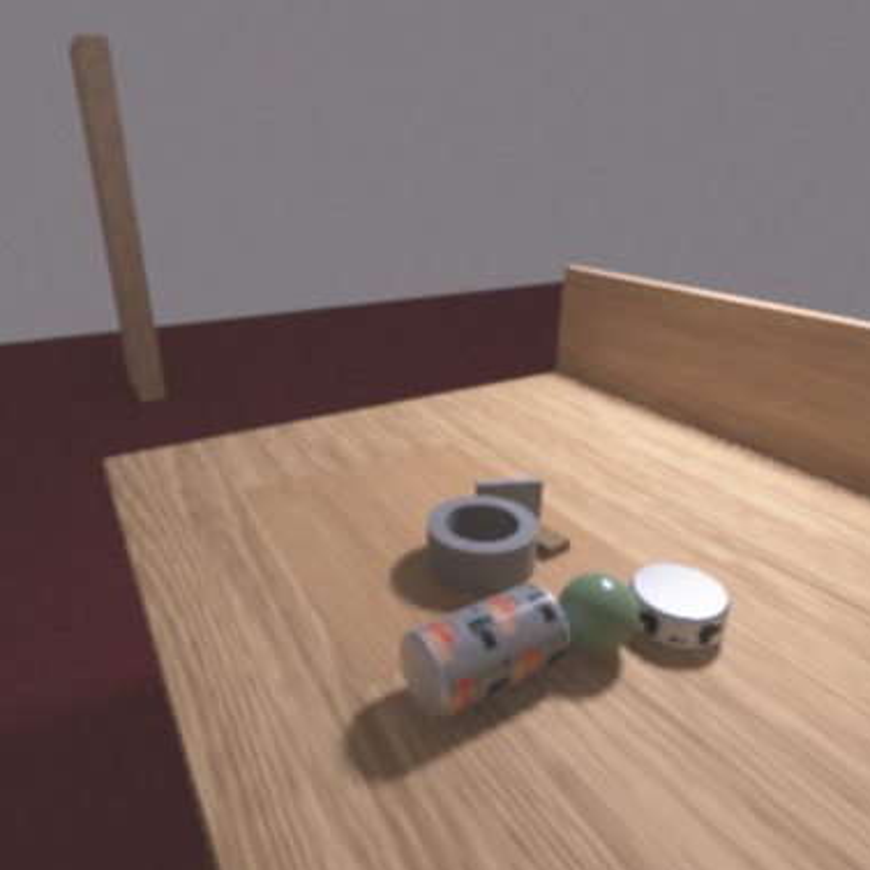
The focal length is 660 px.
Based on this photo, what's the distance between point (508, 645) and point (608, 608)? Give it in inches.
4 inches
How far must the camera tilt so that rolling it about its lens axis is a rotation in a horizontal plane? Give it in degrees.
67 deg
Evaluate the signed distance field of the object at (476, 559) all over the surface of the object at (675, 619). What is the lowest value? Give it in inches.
4 inches
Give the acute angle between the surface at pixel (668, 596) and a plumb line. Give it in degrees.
90 deg
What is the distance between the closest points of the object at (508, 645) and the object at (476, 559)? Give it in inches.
2 inches
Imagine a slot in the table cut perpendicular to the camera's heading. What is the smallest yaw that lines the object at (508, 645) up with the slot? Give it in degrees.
33 deg
